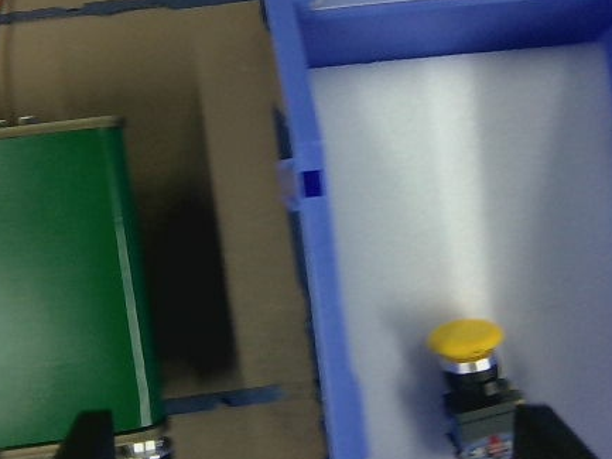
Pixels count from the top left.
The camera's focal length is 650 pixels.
The approach-axis offset between the TCP and the yellow button is 184 millimeters.
With respect to the fingers, the yellow button is located on the right.
